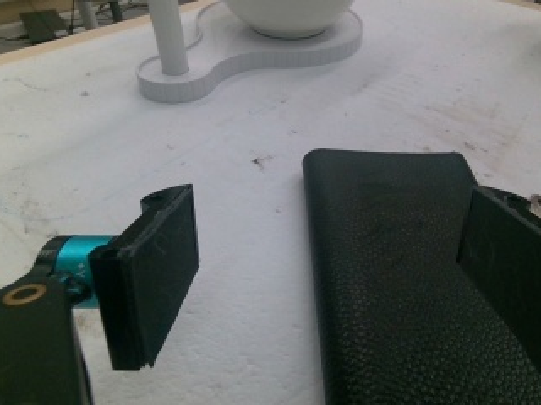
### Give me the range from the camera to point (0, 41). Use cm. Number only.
189.9

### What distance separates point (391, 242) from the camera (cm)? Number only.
15.9

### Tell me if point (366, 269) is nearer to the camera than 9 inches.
yes

